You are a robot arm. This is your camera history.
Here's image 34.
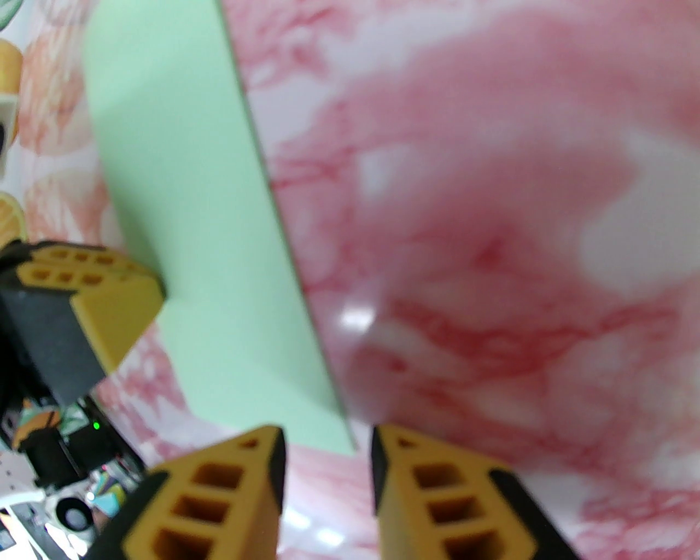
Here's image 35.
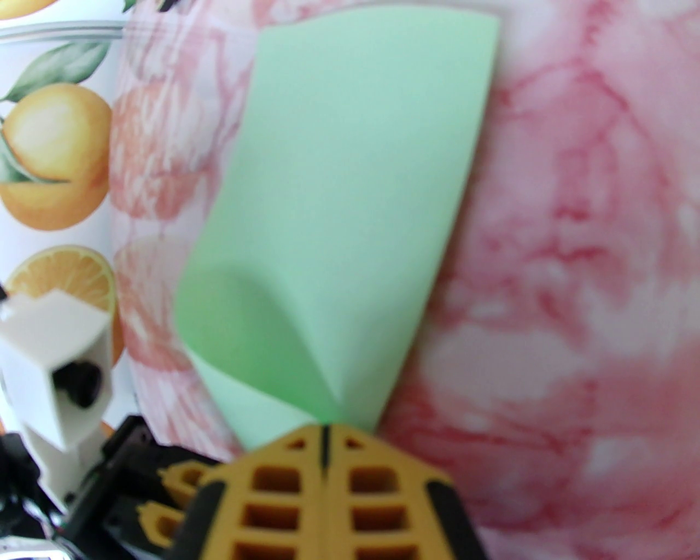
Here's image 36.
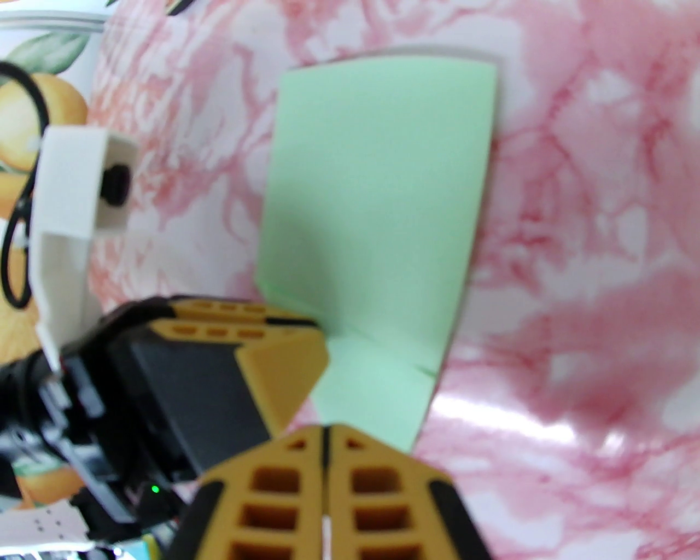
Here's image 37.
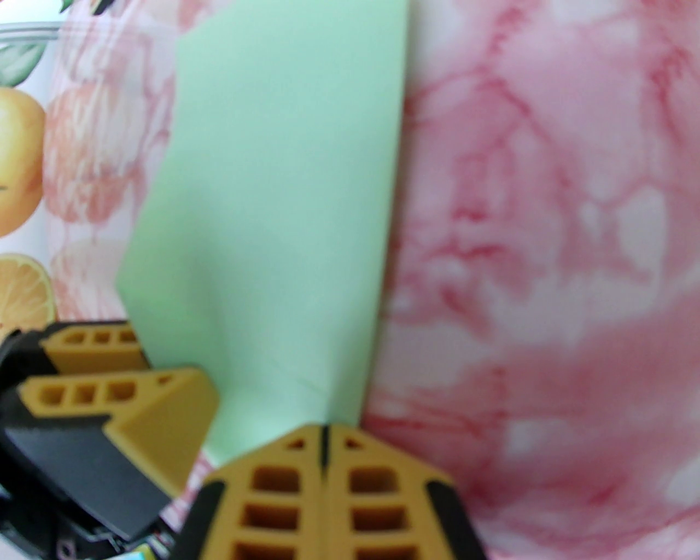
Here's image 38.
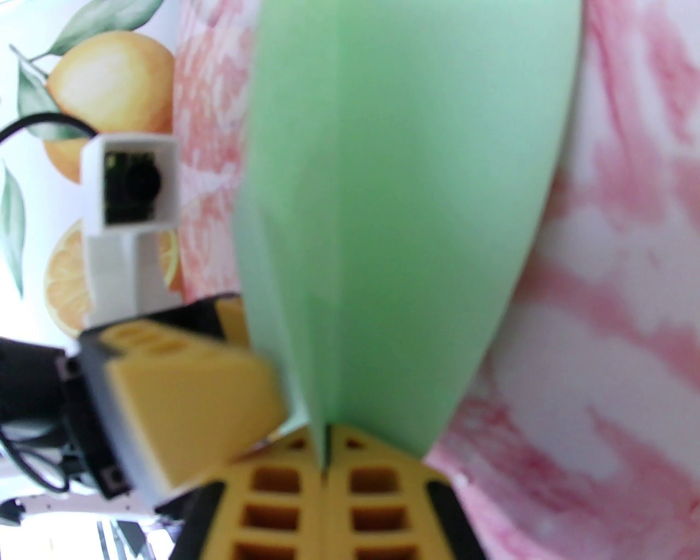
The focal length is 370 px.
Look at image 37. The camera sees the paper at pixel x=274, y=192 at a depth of 3.4 inches.
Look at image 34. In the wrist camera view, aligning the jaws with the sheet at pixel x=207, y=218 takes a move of 1.6 inches left and 1.9 inches up.
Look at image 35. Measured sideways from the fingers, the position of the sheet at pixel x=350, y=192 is 0.1 inches right.
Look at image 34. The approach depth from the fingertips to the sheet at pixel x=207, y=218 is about 1.9 inches.
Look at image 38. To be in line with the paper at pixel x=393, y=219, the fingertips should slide 0.4 inches right.
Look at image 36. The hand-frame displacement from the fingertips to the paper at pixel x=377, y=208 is 0.6 inches right, 1.7 inches up and 2.7 inches forward.
